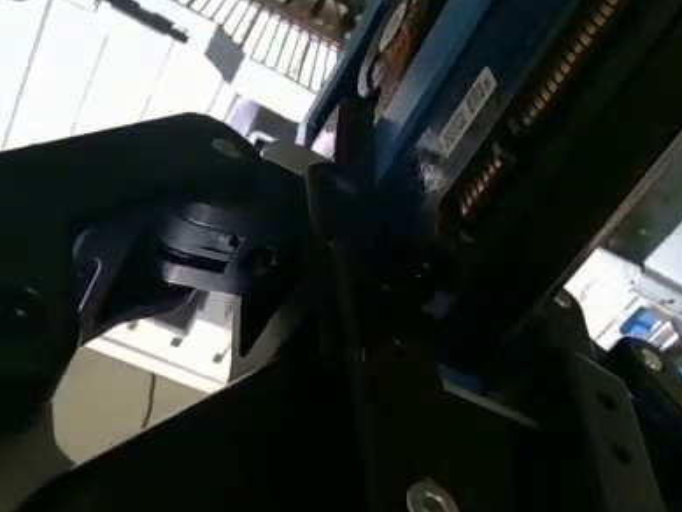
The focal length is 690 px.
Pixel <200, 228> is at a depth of 10.0 cm.
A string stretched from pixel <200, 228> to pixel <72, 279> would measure 2.8 cm.
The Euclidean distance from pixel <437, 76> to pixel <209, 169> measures 4.7 cm.
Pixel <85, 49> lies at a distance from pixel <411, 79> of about 39.8 cm.
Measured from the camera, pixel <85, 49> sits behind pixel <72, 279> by 39.7 cm.
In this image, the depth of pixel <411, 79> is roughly 13.4 cm.
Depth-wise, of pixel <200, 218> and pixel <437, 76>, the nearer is pixel <200, 218>.
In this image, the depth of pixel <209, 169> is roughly 9.8 cm.
